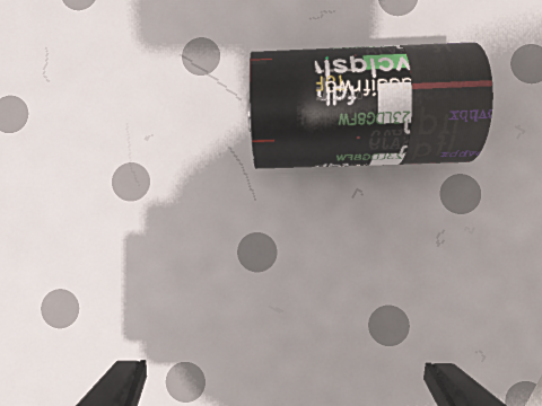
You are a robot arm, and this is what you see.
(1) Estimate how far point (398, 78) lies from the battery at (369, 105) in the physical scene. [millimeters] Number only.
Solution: 10
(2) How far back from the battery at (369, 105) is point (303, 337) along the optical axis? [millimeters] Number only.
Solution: 30
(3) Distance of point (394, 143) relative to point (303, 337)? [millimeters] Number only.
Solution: 66
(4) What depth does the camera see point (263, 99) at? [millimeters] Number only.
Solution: 128
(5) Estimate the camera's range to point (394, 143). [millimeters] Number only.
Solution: 132
